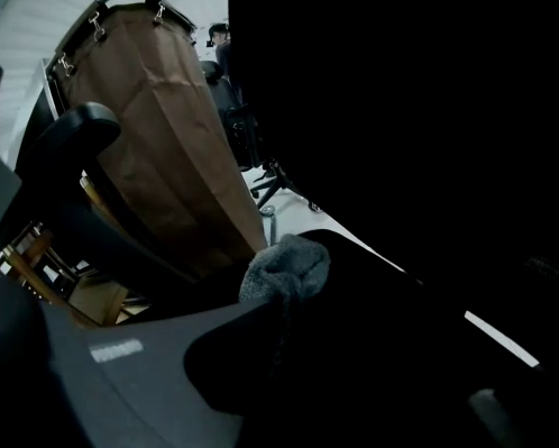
Which is farther away in this picture, the point at (222,198) or the point at (199,264)?
1. the point at (222,198)
2. the point at (199,264)
Answer: 2
Tell me: the point at (182,181) or the point at (218,213), which is nearer the camera?
1. the point at (218,213)
2. the point at (182,181)
Answer: 2
Q: distance between the point at (218,213) and the point at (199,264)?
1. 27 inches
2. 9 inches
3. 15 inches
4. 5 inches
Answer: 2
Tell me the distance from the viewpoint to the point at (159,172).
1. 16 inches
2. 5 inches
3. 9 inches
Answer: 1
the camera and the point at (154,198) more than 38 inches apart?
1. Yes
2. No
Answer: 2
What's the camera depth reading for the point at (205,185)?
1. 17 inches
2. 8 inches
3. 4 inches
Answer: 1
